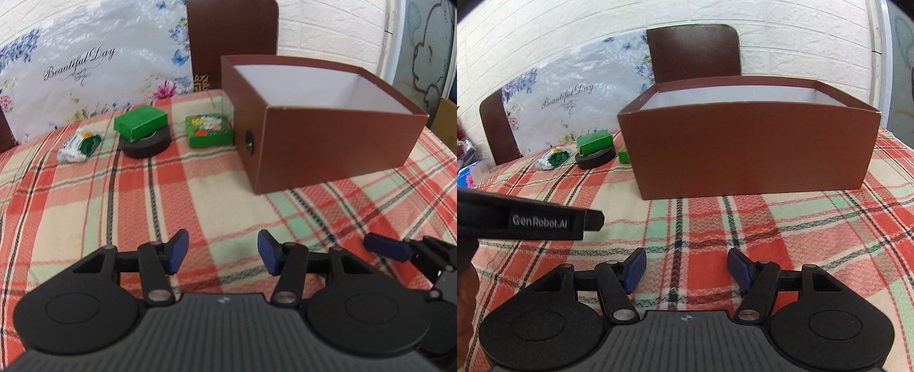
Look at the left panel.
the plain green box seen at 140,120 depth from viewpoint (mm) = 263
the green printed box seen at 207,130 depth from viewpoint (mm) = 272
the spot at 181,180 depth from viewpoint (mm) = 236
